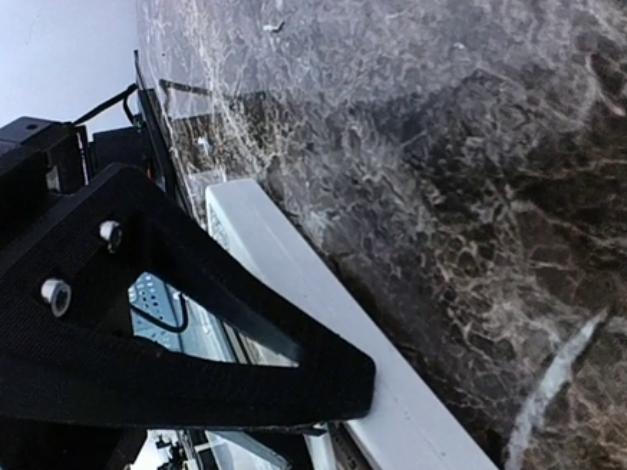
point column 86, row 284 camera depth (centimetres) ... 9
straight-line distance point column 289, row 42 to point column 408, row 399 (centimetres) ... 10
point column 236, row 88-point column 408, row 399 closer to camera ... point column 408, row 399
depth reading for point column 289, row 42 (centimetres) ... 14
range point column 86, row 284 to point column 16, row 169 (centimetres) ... 3
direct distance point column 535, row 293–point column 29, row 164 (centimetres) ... 10
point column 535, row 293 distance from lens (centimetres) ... 7
